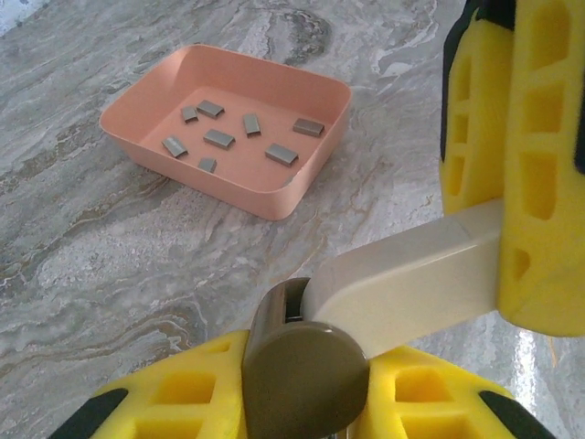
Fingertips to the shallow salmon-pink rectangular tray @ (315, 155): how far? Straight-line range from the fingertips to the shallow salmon-pink rectangular tray @ (315, 155): 18.3 centimeters.
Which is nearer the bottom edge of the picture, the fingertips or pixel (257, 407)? Pixel (257, 407) is closer to the bottom edge than the fingertips.
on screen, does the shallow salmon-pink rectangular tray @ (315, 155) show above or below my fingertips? In the frame, the shallow salmon-pink rectangular tray @ (315, 155) is above the fingertips.
